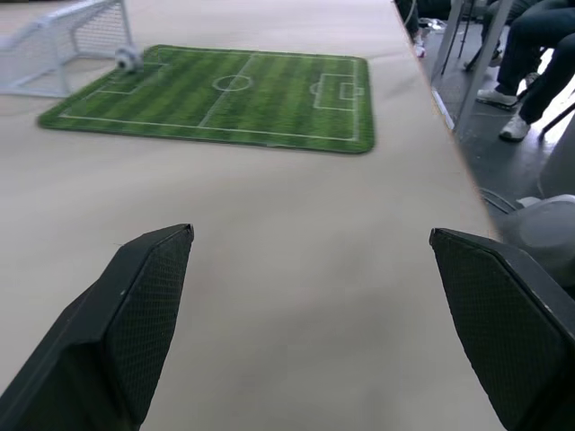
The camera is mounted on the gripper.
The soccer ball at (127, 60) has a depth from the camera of 0.332 metres.
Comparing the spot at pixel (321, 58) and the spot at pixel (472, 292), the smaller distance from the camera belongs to the spot at pixel (472, 292).
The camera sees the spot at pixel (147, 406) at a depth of 0.069 metres.
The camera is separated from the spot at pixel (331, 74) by 0.316 metres.
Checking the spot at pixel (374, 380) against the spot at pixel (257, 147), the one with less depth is the spot at pixel (374, 380).
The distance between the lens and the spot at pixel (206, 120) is 0.242 metres.
